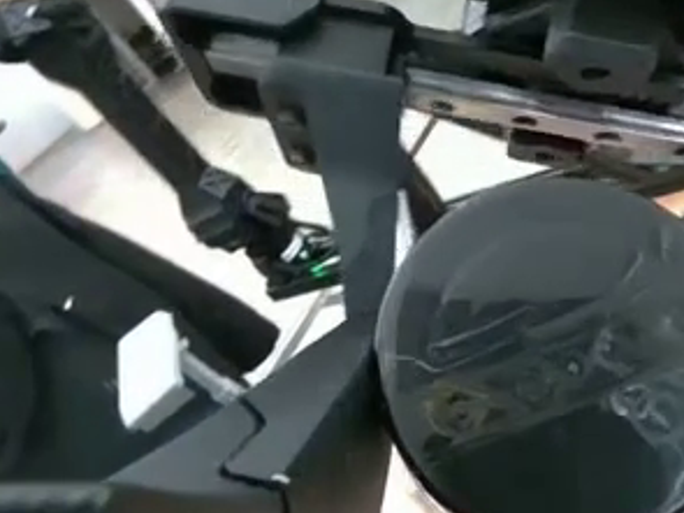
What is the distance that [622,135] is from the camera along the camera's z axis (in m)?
0.165

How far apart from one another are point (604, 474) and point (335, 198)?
0.092 m

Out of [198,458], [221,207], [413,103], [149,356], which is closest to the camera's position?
[198,458]

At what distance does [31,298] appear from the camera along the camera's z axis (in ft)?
4.473

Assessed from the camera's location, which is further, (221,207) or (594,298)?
(221,207)

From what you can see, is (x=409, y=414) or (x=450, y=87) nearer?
(x=409, y=414)

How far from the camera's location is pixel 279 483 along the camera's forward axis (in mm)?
63

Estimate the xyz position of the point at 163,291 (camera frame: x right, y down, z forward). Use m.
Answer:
(-0.323, 0.062, 1.482)

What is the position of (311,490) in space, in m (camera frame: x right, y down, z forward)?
(-0.002, 0.021, 0.070)

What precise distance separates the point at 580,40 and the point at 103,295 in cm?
134.2

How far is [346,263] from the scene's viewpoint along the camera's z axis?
0.157 metres

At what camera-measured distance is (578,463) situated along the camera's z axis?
0.080 meters

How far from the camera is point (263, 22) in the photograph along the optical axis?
0.153 m

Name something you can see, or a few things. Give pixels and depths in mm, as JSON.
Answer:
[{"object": "black cap", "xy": [564, 367], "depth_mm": 83}]

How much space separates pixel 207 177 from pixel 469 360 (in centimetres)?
85.2

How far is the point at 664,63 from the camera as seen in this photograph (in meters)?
0.153

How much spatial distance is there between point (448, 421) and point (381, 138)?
0.273 feet

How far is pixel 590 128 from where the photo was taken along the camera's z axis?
165 millimetres
